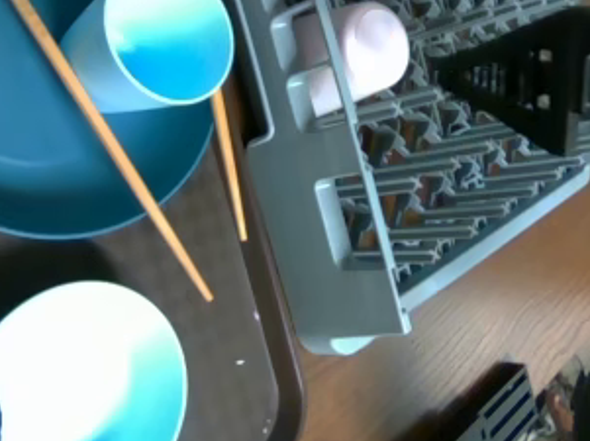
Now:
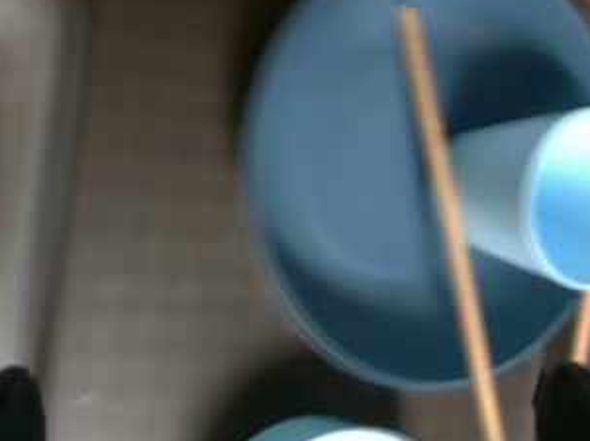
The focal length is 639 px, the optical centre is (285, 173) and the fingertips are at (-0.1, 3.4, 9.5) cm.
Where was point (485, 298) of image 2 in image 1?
[132, 150]
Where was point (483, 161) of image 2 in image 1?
[84, 38]
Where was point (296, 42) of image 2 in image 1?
out of view
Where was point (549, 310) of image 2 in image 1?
[194, 140]
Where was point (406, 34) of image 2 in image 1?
out of view
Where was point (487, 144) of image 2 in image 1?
[83, 22]
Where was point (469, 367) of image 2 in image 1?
[141, 205]
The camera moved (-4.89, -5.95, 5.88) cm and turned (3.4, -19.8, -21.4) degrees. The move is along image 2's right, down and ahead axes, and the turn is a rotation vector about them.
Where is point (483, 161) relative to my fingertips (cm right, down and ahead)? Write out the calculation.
Match in image 1: (84, 38)
Lens distortion: small
Without the rotation = (84, 38) rotated by (-3.4, 19.8, 21.4) degrees = (360, 59)
Shift in x = 360 - 483 = -123 px
Pixels from centre = 360 - 285 = 75 px
Depth = (focal length × move right - pixels from centre × move ahead) / shift = (639 × (-4.89) - 75 × 5.88) / (-123) = (-3124.71 - 441) / (-123) = -3565.71 / (-123) = 29.0 cm
Right of the camera = (x - centre x) × depth / focal length = (483 - 285) × 29.0 / 639 = 9.0 cm
Down from the camera = (y - centre y) × depth / focal length = (161 - 173) × 29.0 / 639 = -0.5 cm
From the fingertips = (right, down, depth) - fingertips = (9.0, -0.5, 29.0) - (-0.1, 3.4, 9.5) = (9.1, -3.9, 19.5) cm
Is that point where the fingertips would close? no
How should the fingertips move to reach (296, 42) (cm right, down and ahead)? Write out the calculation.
Match in image 1: out of view, so can't triangulate
Estimated depth ≈ 27.4 cm
Right of the camera = (x - centre x) × depth / focal length = (296 - 285) × 27.4 / 639 = 0.5 cm
Down from the camera = (y - centre y) × depth / focal length = (42 - 173) × 27.4 / 639 = -5.6 cm
From the fingertips = (right, down, depth) - fingertips = (0.5, -5.6, 27.4) - (-0.1, 3.4, 9.5) = (0.6, -9.0, 17.9) cm
Is that point where the fingertips would close? no
